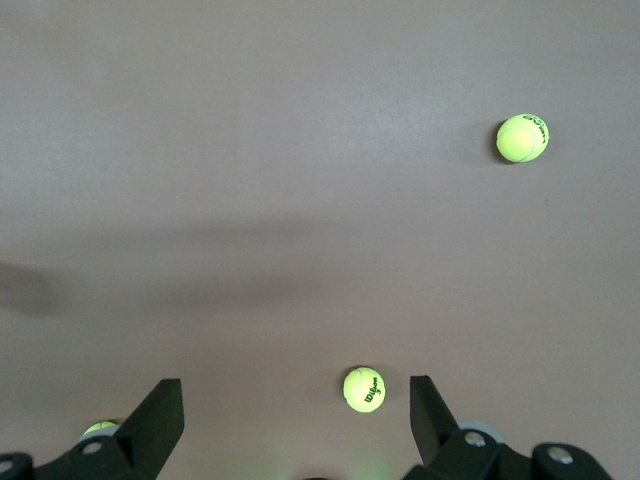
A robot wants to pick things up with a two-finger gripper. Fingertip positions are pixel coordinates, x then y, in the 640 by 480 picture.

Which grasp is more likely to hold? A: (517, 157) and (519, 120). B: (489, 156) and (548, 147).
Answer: B

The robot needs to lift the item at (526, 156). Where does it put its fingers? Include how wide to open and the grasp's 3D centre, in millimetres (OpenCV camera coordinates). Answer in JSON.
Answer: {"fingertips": [[517, 108], [518, 168]], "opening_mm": 87, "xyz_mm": [289, -152, 568]}

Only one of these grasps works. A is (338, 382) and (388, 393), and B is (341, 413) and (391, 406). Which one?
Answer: A

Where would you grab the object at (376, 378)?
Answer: [[337, 389], [389, 383]]

